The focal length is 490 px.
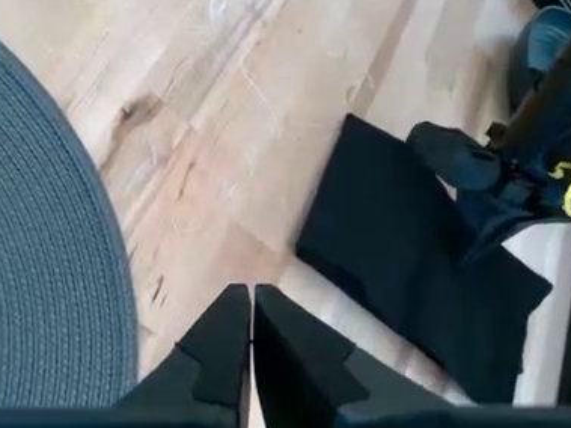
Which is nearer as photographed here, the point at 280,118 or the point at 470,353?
the point at 280,118

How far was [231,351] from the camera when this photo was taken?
2.71 inches

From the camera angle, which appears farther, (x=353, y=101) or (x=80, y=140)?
(x=353, y=101)

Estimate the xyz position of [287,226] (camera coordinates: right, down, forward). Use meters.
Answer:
(0.000, 0.008, 0.321)

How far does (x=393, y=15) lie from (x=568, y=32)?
252mm

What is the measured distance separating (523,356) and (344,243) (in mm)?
225

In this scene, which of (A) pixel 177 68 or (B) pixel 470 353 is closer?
(A) pixel 177 68

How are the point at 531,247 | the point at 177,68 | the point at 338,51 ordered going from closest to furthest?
the point at 177,68
the point at 338,51
the point at 531,247

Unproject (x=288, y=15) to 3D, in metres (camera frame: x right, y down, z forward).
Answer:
(0.001, -0.144, 0.359)

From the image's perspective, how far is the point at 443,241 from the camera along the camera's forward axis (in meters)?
0.416

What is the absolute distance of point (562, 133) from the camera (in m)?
0.341

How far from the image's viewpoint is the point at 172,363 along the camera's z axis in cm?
6.4

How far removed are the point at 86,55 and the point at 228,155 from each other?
0.101m

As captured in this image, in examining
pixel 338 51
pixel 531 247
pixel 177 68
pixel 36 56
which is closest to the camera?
pixel 36 56

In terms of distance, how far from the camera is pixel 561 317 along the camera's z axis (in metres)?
0.510

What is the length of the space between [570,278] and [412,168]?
0.243m

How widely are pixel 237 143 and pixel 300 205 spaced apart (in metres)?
0.061

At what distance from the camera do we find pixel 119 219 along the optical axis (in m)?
0.250

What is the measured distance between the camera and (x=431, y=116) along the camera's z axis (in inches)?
17.42

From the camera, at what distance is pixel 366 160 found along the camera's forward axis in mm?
378

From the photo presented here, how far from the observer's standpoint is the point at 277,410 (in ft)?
0.267

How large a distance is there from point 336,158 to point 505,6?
0.335 metres

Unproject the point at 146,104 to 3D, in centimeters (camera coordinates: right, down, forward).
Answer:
(-8.0, -6.3, 27.3)
